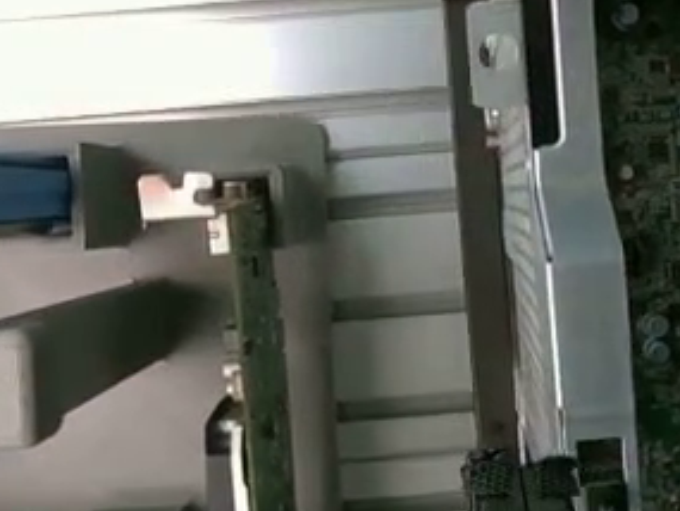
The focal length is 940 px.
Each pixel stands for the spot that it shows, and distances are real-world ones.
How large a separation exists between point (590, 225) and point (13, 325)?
14.2 centimetres

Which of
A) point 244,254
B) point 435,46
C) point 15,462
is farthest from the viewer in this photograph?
point 15,462

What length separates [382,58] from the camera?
366 millimetres

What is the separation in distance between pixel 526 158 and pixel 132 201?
0.201 m

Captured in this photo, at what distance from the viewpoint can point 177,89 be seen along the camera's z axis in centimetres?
37.6

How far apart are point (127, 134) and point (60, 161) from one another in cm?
4.5

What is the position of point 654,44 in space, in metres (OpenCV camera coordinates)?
(0.116, -0.078, 0.333)

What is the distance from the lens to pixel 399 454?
1.236 ft

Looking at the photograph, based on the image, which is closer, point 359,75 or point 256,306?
point 256,306

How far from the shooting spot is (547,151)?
21.1cm

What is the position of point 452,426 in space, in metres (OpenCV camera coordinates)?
(0.045, 0.067, 0.373)

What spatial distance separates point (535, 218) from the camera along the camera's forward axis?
211mm

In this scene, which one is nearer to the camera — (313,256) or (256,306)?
(256,306)

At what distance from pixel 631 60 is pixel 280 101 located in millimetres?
136

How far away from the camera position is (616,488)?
199mm

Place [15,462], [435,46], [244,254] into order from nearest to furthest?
[244,254]
[435,46]
[15,462]

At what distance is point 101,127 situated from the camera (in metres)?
0.378

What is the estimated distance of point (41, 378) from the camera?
0.799 ft

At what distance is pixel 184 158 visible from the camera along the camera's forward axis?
0.375m

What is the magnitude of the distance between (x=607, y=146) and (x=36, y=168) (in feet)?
0.649

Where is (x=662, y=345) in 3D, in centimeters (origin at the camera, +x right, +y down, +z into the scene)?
(11.8, 3.3, 33.5)

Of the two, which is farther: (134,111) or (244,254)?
(134,111)

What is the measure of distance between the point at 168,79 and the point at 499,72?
0.645ft
